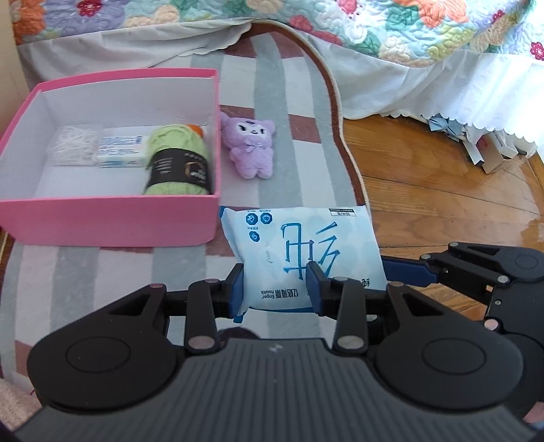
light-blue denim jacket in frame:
no
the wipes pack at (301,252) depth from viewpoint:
6.4 in
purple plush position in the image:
(249,150)
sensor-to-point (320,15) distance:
12.8 in
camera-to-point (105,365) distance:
1.7 in
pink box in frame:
yes
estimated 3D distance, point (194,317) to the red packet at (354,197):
not found
